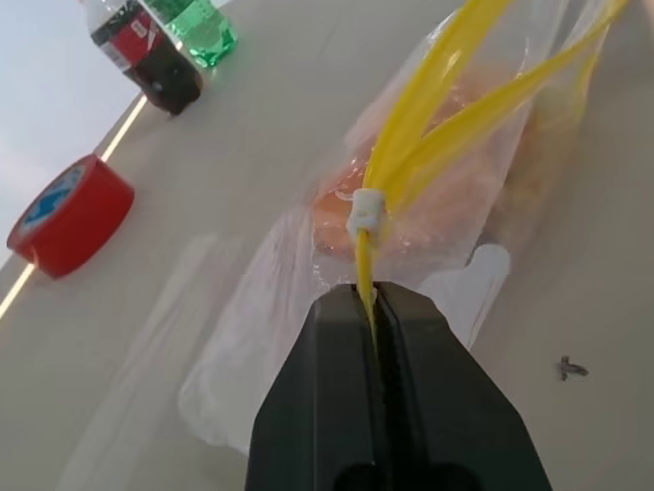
What distance is the spot at pixel (109, 476) from the camera at?
A: 45.5 centimetres
B: 24.0 centimetres
C: 12.7 centimetres
D: 86.2 centimetres
B
How far back is the spot at pixel (94, 248) relative to the spot at pixel (314, 197), as seen by the camera?
A: 17.8 centimetres
B: 115.8 centimetres
C: 62.1 centimetres
D: 33.3 centimetres
A
Quick one: depth of the spot at pixel (509, 202)?
A: 19.9 centimetres
B: 10.5 centimetres
A
what's the gap in depth from the spot at pixel (372, 194) to the spot at pixel (502, 206)
A: 13.8 centimetres
B: 19.4 centimetres
C: 9.8 centimetres
C
Depth reading at the spot at pixel (217, 474)?
A: 10.1 centimetres
B: 19.8 centimetres
C: 38.7 centimetres
B
